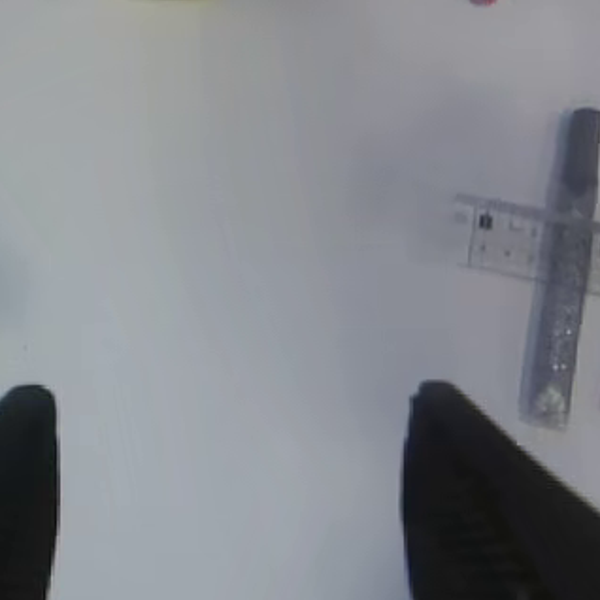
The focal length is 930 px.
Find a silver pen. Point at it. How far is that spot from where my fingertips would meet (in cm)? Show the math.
Where the fingertips would meet: pixel (234, 448), depth ≈ 12.0 cm
Silver pen: pixel (568, 248), depth ≈ 37.4 cm
Ahead = object depth - fingertip depth = 37.4 - 12.0 = 25.4 cm
Right of the fingertips ≈ 13.9 cm
Down from the fingertips ≈ -1.4 cm
Distance = √(ahead² + right² + down²) = √(25.4² + 13.9² + (-1.4)²) = 29.0 cm
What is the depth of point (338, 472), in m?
0.351
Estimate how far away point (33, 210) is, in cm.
35.8
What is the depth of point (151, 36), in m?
0.380
